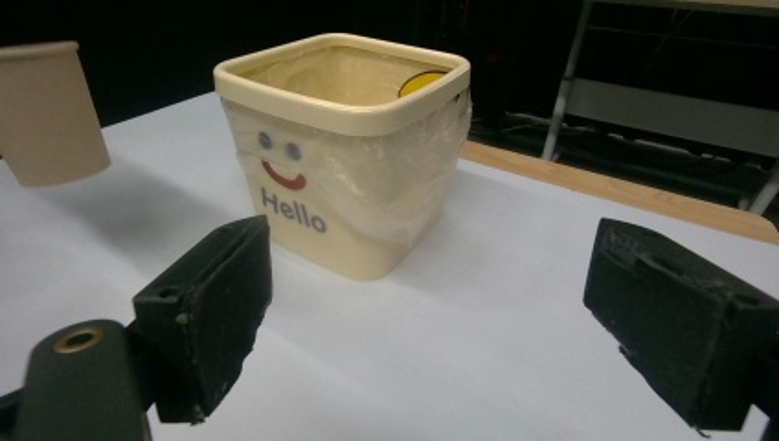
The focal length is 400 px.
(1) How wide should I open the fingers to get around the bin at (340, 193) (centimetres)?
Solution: roughly 17.5 cm
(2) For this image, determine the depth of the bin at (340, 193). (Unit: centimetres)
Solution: roughly 27.5 cm
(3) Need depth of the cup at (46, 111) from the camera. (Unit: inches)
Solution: roughly 9.7 in
